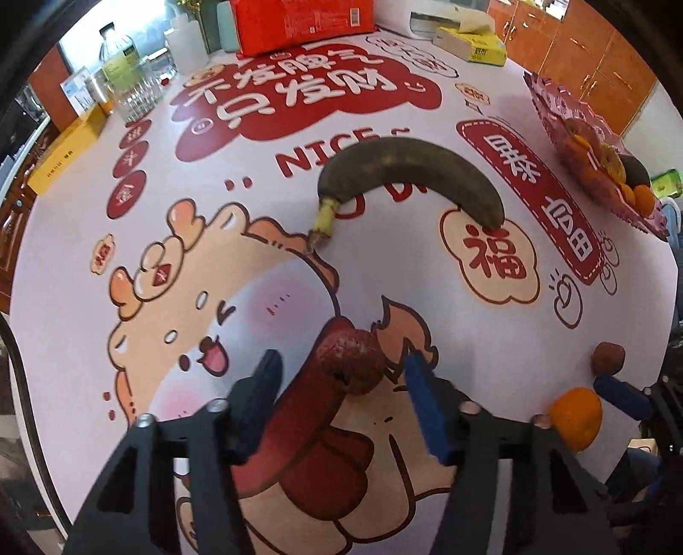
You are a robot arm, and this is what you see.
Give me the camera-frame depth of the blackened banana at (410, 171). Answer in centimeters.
Its depth is about 16.3 centimeters.
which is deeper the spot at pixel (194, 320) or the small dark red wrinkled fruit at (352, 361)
Looks like the spot at pixel (194, 320).
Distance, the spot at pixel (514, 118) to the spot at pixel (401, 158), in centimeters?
I get 25.4 centimeters.
